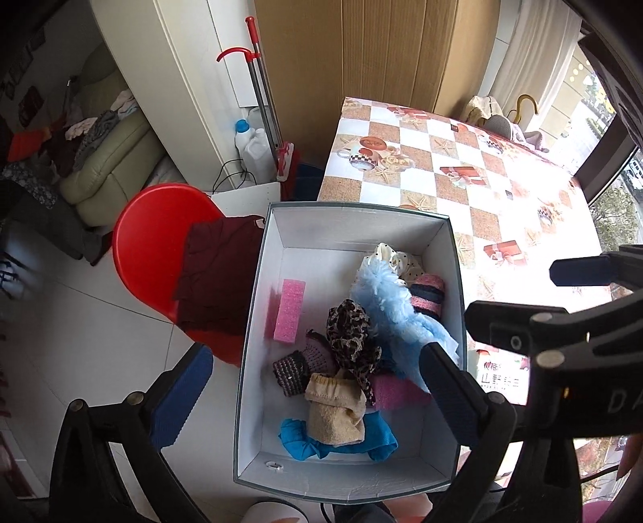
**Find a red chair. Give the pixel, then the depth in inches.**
x=157, y=250, 20 in

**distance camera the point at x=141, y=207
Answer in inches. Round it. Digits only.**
17

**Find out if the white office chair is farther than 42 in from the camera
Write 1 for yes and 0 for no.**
Not in frame.

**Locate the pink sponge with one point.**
x=289, y=310

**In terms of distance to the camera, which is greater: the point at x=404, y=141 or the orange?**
Can't see any orange.

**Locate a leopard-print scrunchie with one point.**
x=352, y=334

